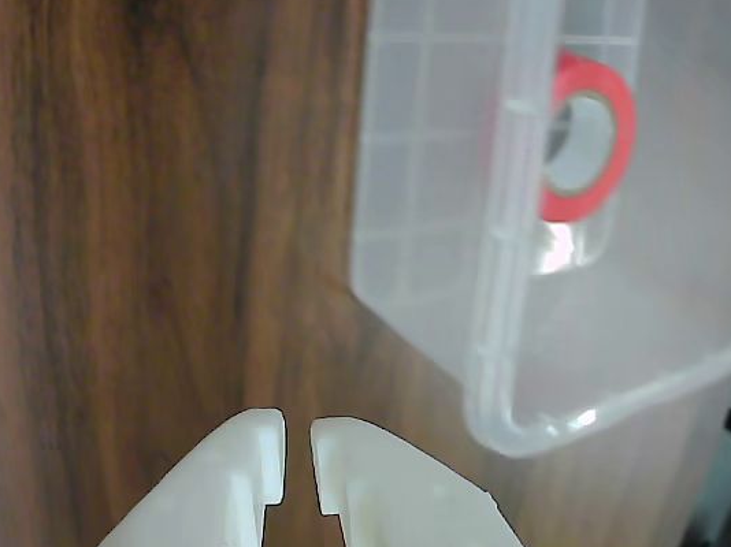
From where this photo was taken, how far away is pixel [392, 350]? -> Roughly 23.7 cm from the viewpoint.
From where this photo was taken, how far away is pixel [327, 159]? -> Roughly 18.7 cm from the viewpoint.
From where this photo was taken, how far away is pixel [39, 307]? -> Roughly 16.5 cm from the viewpoint.
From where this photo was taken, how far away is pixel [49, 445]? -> Roughly 18.5 cm from the viewpoint.
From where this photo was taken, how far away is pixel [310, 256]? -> Roughly 19.9 cm from the viewpoint.
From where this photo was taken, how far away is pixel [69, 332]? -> Roughly 17.2 cm from the viewpoint.
